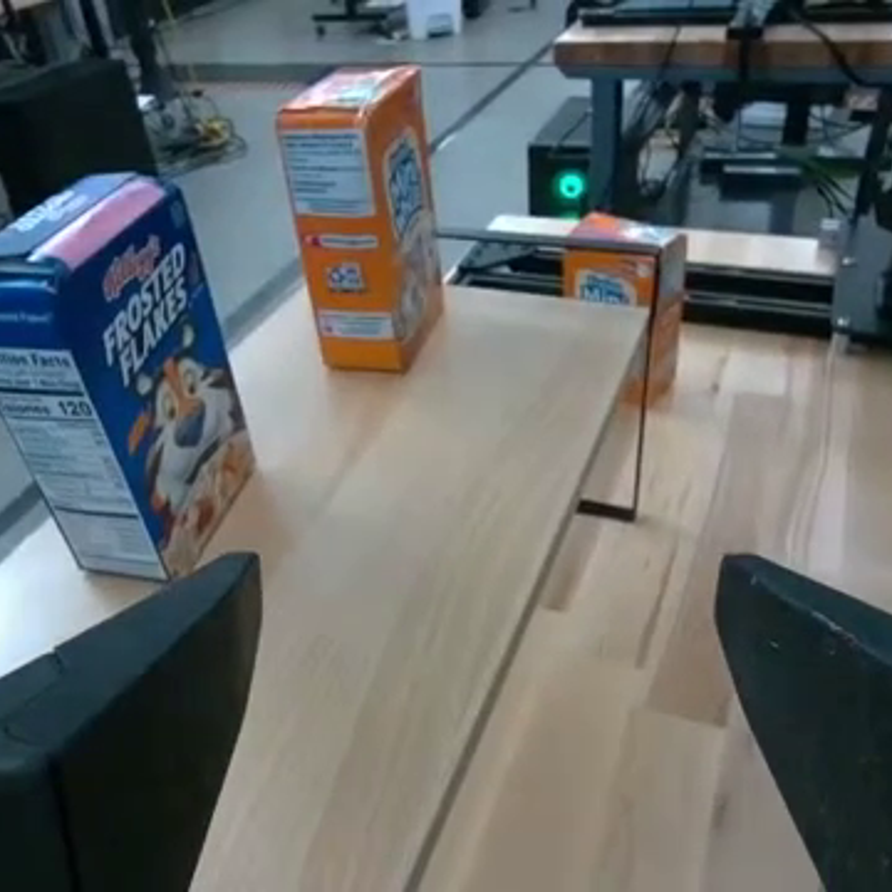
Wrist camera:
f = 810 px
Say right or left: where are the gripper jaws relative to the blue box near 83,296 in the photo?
Right
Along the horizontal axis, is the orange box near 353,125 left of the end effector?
Yes
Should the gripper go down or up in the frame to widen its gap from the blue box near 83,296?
Down
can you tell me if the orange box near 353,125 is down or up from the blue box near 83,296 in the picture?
Up
